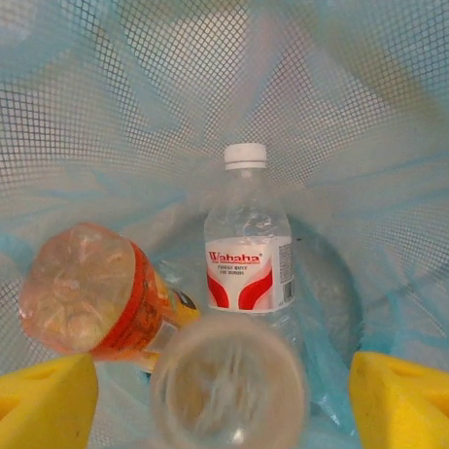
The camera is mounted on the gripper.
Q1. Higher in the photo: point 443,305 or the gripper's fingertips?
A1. point 443,305

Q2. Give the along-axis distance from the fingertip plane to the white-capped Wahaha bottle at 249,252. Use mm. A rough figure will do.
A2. 174 millimeters

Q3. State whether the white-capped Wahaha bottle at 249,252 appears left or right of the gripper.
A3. right

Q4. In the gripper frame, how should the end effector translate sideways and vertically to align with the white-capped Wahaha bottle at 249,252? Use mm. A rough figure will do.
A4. right: 22 millimeters / down: 65 millimeters

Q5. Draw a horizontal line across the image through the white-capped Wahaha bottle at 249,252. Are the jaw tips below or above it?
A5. below

